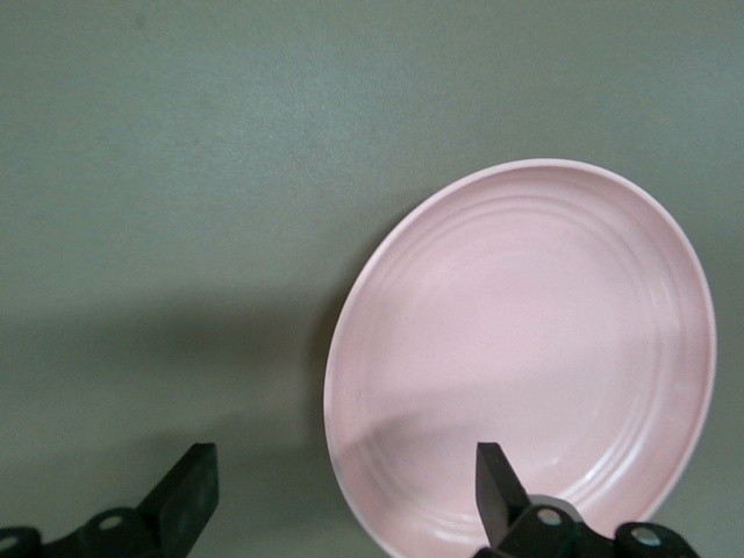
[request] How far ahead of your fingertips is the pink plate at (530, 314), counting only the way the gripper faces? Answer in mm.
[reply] Around 60 mm forward.
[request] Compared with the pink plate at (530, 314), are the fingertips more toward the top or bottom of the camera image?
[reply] The fingertips are closer to the bottom edge than the pink plate at (530, 314).
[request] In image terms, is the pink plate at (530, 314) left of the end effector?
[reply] no
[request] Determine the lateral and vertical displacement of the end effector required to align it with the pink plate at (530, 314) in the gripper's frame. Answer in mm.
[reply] It's 86 mm right and 42 mm up.
